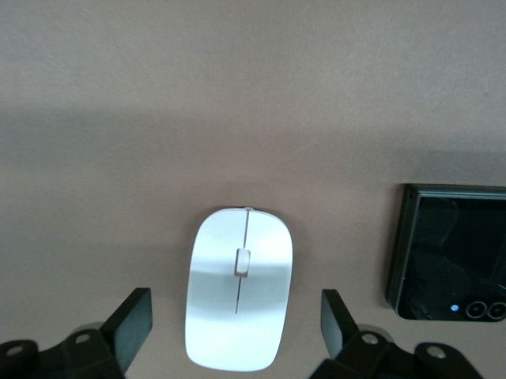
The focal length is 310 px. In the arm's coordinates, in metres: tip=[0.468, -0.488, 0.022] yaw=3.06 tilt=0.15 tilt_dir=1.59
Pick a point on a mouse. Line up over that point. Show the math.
Mouse: pixel (239, 279)
Spot straight below the gripper: (236, 301)
Gap right in the image ≈ 0.003 m
Gap up in the image ≈ 0.013 m
Image right, in the arm's axes = (cos(yaw), sin(yaw)) = (cos(3.06), sin(3.06)) = (-0.997, 0.082)
Image up, in the arm's axes = (-sin(yaw), cos(yaw)) = (-0.082, -0.997)
Move = gap right × image right + gap up × image up = 0.003 × (-0.997, 0.082) + 0.013 × (-0.082, -0.997) = (-0.004, -0.013) m
Goal = tip + move = (0.468, -0.488) + (-0.004, -0.013) = (0.464, -0.501) m
Distance to move = √((-0.004)² + (-0.013)²) = 0.014 m
Lined up already (within 0.02 m)? 0.014 < 0.02, so yes
